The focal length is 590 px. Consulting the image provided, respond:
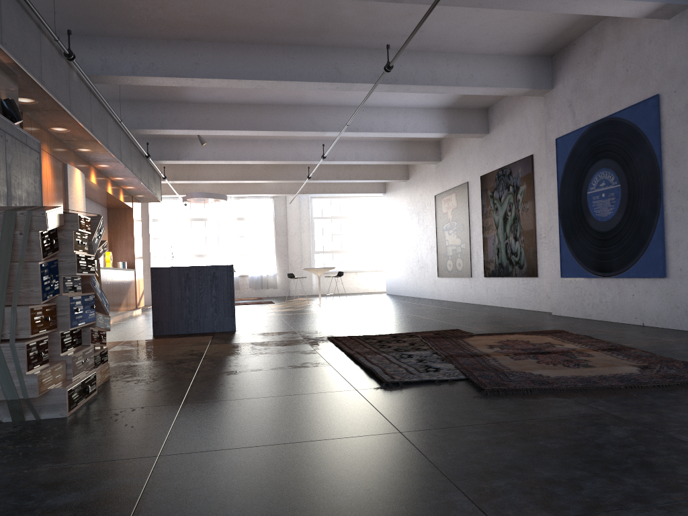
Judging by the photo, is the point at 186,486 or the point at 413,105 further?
the point at 413,105

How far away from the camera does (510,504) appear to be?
1.94 m

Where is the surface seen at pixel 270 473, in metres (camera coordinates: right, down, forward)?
(-0.39, 0.79, 2.33)

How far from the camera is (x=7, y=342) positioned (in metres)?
3.25

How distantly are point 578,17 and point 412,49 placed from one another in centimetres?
227

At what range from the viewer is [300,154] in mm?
14084

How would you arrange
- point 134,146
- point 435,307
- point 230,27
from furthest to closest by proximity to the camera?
point 435,307 → point 134,146 → point 230,27

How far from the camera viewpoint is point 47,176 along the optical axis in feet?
24.5

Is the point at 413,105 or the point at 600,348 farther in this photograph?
the point at 413,105

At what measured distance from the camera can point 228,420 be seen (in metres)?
3.23

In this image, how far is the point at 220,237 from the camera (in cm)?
2192

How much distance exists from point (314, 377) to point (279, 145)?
10388 mm

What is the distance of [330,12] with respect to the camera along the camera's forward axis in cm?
727

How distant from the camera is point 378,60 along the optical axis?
28.0 feet

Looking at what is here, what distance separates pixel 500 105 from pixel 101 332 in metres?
8.96

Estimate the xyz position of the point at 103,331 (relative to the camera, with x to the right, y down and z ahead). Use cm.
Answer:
(-210, 48, 470)

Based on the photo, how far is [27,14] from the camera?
546 centimetres

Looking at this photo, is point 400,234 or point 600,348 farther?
point 400,234

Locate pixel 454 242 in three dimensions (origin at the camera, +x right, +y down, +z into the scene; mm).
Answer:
(2016, -666, 14083)

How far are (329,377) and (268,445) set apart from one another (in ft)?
5.61

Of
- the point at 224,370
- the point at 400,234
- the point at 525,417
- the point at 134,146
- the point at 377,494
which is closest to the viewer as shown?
the point at 377,494

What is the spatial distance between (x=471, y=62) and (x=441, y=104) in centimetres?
268

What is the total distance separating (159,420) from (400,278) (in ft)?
51.8
